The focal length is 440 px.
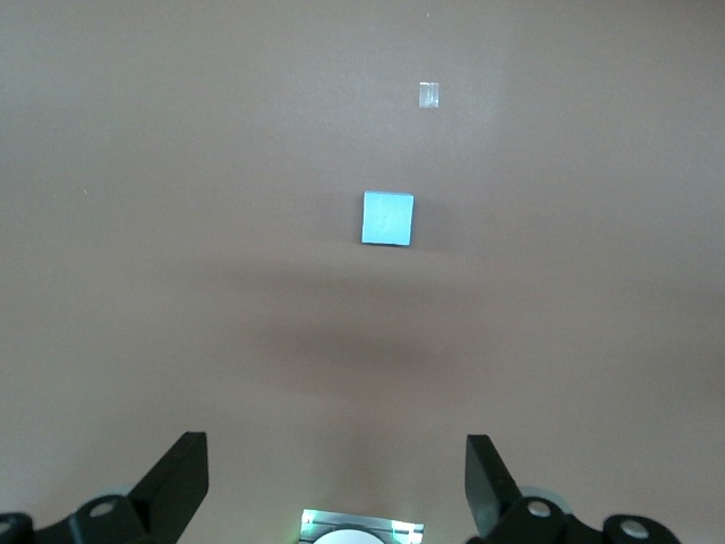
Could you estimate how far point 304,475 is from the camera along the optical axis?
0.68 m

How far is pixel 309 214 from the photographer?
1.946ft

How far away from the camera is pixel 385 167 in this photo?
22.76 inches

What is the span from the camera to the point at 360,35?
21.36 inches

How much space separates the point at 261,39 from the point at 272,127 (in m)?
0.11

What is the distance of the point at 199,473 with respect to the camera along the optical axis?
0.14 m

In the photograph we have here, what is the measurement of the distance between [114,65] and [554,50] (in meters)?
0.56

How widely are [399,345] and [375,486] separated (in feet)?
0.79

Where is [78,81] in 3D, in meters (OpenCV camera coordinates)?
(-0.369, -0.252, 0.559)

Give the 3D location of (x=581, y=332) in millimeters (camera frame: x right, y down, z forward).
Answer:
(308, 80, 624)

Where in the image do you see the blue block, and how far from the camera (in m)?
[389, 218], 0.537 m

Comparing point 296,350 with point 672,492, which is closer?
point 296,350

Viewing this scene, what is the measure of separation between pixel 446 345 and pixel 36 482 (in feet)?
2.24

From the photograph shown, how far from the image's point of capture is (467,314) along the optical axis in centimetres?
62.1

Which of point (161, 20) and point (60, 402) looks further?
point (60, 402)

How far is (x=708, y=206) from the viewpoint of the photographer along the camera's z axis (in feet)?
1.91

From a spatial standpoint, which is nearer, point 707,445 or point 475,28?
point 475,28

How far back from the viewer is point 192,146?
0.57m
